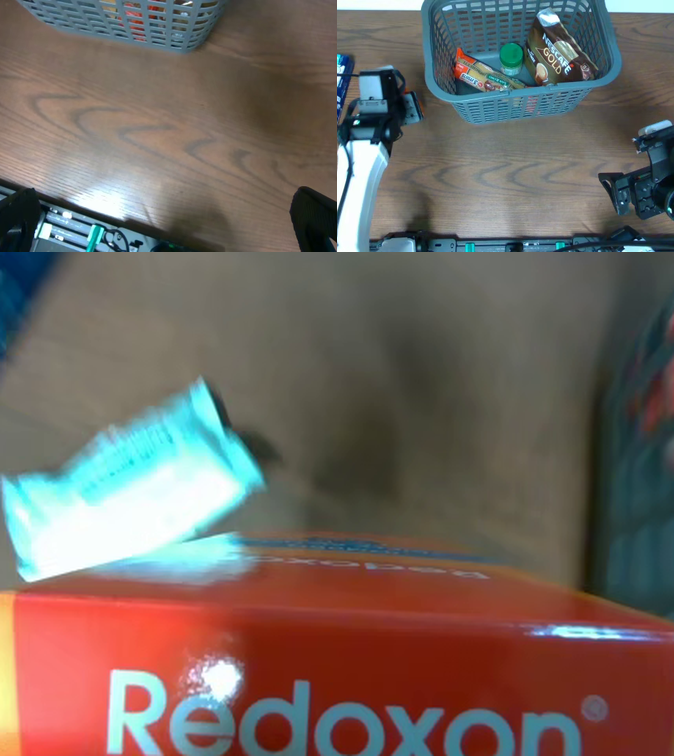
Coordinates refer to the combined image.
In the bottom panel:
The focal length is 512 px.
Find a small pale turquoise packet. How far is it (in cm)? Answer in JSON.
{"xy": [129, 480], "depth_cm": 24.0}
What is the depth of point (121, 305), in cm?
30.2
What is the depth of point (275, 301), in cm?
30.6
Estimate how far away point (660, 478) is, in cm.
21.0
